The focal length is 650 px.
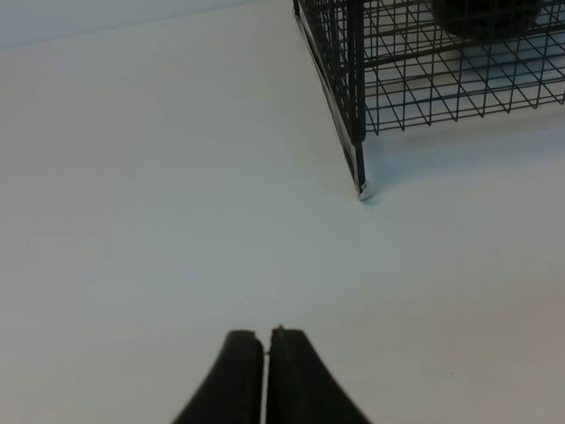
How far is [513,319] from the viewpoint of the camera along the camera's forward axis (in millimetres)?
296

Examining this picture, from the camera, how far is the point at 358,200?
1.207 feet

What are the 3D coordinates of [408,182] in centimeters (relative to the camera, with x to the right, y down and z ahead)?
(7.2, -1.7, 37.4)

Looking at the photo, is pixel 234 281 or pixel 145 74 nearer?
pixel 234 281

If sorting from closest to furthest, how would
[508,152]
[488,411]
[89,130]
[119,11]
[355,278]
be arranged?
[488,411]
[355,278]
[508,152]
[89,130]
[119,11]

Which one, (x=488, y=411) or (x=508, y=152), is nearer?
(x=488, y=411)

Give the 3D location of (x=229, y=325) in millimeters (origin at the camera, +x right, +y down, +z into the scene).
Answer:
(-25, 55, 312)

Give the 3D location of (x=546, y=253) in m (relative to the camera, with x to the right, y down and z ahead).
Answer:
(0.128, 0.020, 0.323)

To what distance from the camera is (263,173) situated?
0.396 m

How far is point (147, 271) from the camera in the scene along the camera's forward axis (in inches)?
13.60

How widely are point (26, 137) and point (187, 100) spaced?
0.117 m

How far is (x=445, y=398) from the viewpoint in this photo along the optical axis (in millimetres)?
271

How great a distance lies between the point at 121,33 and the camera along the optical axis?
1.833 ft

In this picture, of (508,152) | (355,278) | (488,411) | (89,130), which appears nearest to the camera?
(488,411)

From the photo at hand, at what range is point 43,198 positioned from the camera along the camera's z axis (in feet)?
1.319

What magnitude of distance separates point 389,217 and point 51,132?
25.1cm

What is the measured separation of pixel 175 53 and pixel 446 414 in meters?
0.364

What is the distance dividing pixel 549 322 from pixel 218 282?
156 mm

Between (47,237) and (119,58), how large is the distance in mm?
206

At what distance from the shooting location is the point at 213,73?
492 millimetres

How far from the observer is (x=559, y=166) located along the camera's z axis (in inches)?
14.51

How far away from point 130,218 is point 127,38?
0.766ft

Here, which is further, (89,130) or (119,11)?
(119,11)
